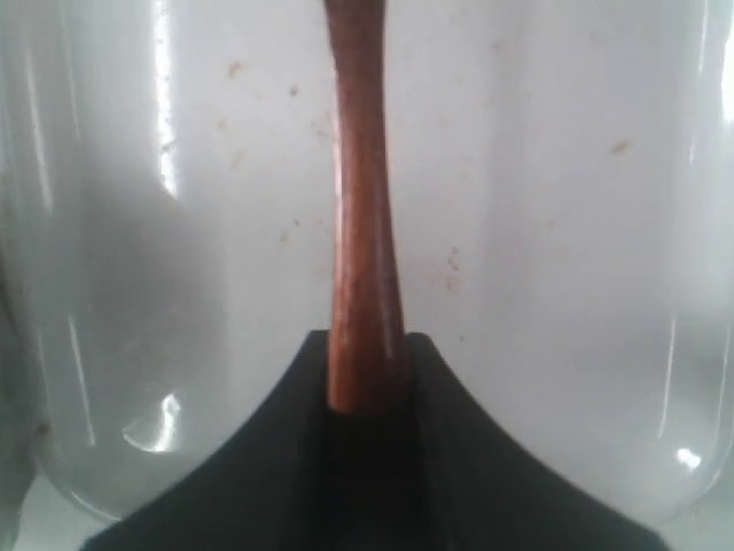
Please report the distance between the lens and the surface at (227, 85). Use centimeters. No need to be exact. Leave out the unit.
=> 16
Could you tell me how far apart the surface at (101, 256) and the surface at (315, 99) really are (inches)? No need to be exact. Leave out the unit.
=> 3
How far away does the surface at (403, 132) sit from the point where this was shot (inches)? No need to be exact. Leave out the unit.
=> 6
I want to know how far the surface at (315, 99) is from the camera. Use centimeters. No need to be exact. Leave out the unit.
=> 16
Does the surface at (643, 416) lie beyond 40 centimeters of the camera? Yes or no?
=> No.
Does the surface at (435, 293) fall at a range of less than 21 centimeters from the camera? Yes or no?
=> Yes.
